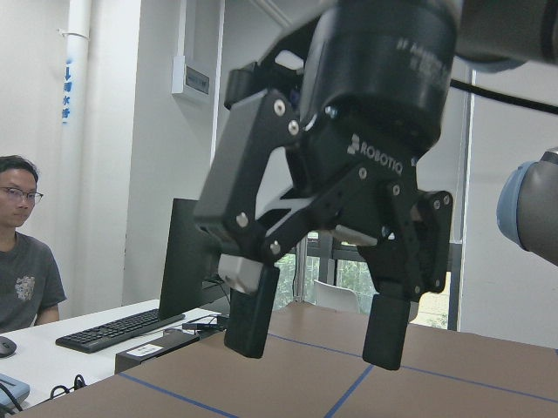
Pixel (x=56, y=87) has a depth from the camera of 2.4 m.
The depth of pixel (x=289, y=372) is 0.8 m.
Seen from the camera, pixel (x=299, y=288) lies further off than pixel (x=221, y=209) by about 1.3 m.
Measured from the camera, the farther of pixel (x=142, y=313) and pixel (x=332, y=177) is pixel (x=142, y=313).
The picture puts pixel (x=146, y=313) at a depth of 1.5 m.
